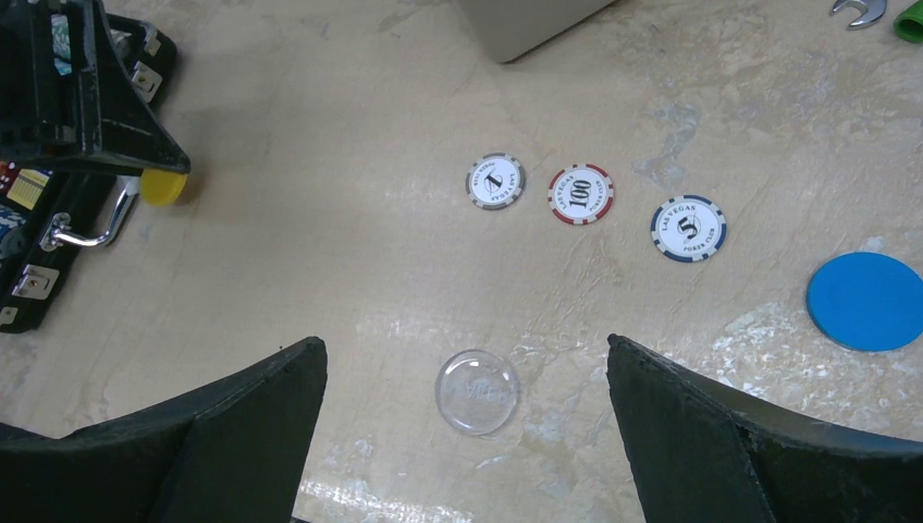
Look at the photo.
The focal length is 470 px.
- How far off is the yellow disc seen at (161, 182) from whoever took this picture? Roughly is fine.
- 15 in.
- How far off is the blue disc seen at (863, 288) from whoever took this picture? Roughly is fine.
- 9 in.
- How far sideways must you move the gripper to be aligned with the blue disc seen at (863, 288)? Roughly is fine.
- 8 in right.
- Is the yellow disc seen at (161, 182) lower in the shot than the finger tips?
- No.
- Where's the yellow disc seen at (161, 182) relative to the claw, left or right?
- Left.
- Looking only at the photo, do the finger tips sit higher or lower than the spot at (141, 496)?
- Higher.
